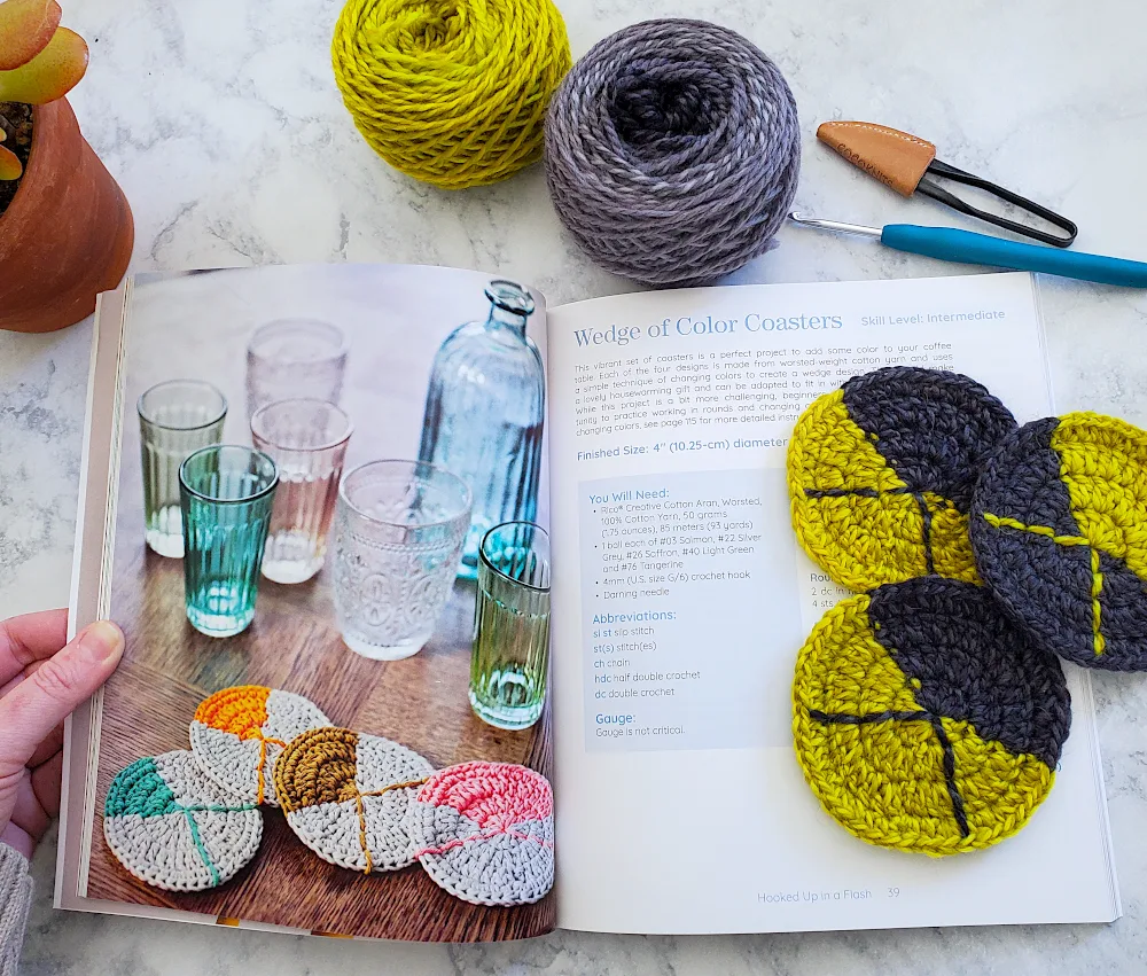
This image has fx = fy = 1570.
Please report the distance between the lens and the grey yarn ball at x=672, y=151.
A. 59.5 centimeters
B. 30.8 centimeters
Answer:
A
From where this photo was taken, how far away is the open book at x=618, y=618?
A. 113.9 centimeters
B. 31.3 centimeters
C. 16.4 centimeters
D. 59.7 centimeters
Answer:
D
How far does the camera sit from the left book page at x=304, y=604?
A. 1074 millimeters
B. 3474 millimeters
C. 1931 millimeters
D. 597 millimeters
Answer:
D
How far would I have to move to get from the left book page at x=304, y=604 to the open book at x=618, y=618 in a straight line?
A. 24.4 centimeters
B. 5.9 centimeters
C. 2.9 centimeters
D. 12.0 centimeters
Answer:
D
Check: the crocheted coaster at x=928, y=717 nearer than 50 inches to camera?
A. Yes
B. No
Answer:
A
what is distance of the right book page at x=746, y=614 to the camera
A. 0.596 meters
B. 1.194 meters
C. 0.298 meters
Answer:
A
